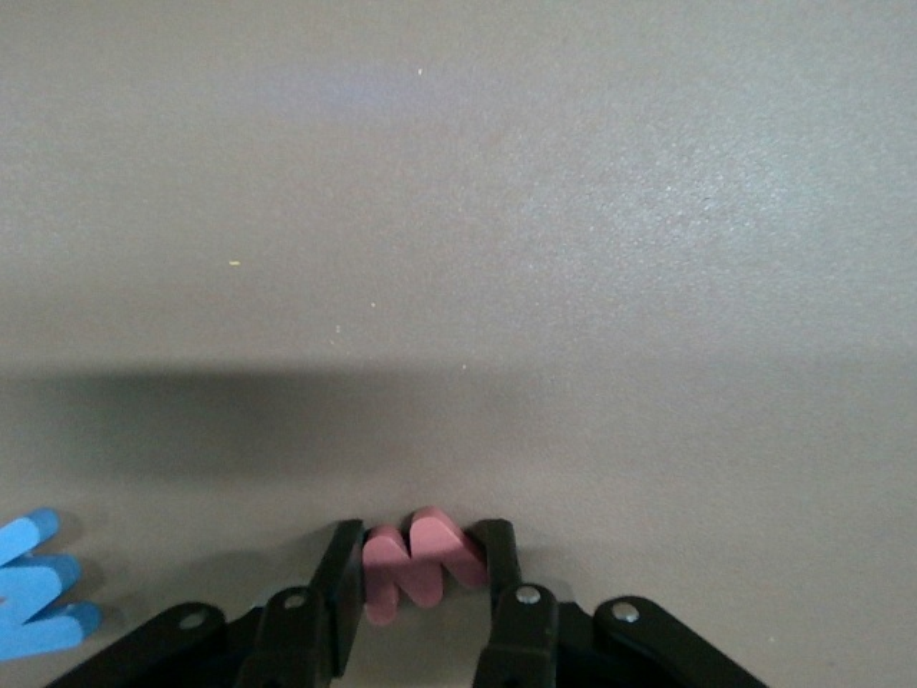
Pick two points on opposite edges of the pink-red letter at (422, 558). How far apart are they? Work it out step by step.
Actual size ≈ 3.1 cm
Opposite edges: (365, 583), (471, 539)
Size in the image = √((471 − 365)² + (583 − 539)²) = 115 px
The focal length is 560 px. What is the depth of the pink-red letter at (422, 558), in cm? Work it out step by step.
Depth = focal length × actual size / size in the image = 560 × 3.1 / 115 = 15.1 cm
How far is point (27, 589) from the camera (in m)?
0.150
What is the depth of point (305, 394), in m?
0.155
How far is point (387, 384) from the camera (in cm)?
15.5
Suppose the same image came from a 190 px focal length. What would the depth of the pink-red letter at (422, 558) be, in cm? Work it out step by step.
Depth = focal length × actual size / size in the image = 190 × 3.1 / 115 = 5.1 cm
